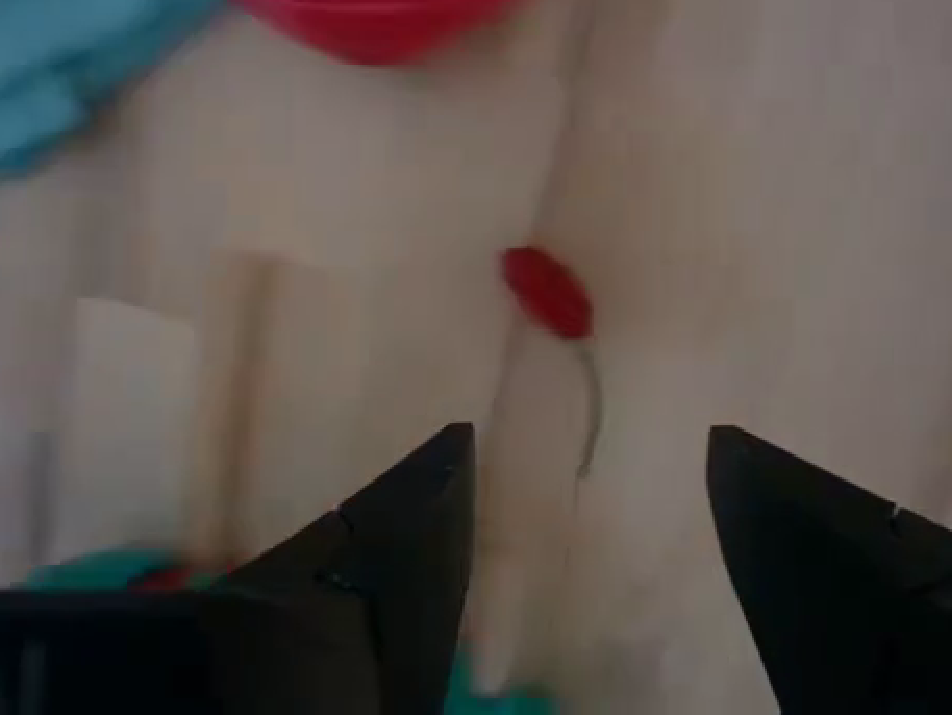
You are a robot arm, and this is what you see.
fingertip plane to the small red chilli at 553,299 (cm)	8.5
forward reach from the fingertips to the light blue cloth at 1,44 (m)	0.100
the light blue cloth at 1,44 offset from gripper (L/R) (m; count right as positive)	-0.154
